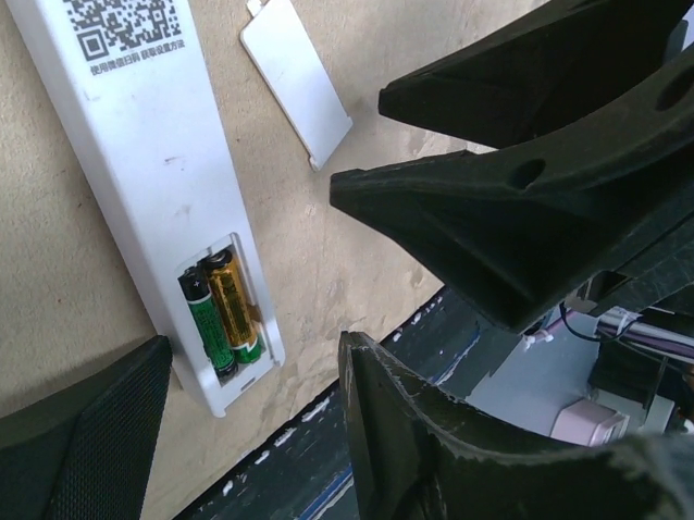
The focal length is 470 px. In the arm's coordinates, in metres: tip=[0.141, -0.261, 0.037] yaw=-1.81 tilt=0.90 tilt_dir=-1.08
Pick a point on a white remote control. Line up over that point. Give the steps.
White remote control: pixel (145, 140)
Going straight down, the gripper lands at: (240, 329)
Offset right in the picture ≈ -0.032 m
Offset up in the picture ≈ 0.062 m
Picture right, in the arm's axes = (cos(yaw), sin(yaw)) = (cos(-1.81), sin(-1.81)) = (-0.237, -0.972)
Picture up, in the arm's axes = (-sin(yaw), cos(yaw)) = (0.972, -0.237)
Move = offset right × picture right + offset up × picture up = -0.032 × (-0.237, -0.972) + 0.062 × (0.972, -0.237) = (0.068, 0.016) m
Target = tip + move = (0.141, -0.261) + (0.068, 0.016) = (0.209, -0.245) m
Length of the move = √(0.068² + 0.016²) = 0.070 m
Lined up to begin with (within 0.02 m)? 0.070 ≥ 0.02, so no
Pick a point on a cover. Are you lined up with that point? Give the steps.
Cover: pixel (297, 79)
Going straight down, the gripper lands at: (240, 329)
Offset right in the picture ≈ 0.040 m
Offset up in the picture ≈ 0.081 m
Picture right, in the arm's axes = (cos(yaw), sin(yaw)) = (cos(-1.81), sin(-1.81)) = (-0.237, -0.972)
Picture up, in the arm's axes = (-sin(yaw), cos(yaw)) = (0.972, -0.237)
Move = offset right × picture right + offset up × picture up = 0.040 × (-0.237, -0.972) + 0.081 × (0.972, -0.237) = (0.069, -0.058) m
Target = tip + move = (0.141, -0.261) + (0.069, -0.058) = (0.210, -0.319) m
Length of the move = √(0.069² + (-0.058)²) = 0.090 m
Lined up (within 0.02 m)? 0.090 ≥ 0.02, so no
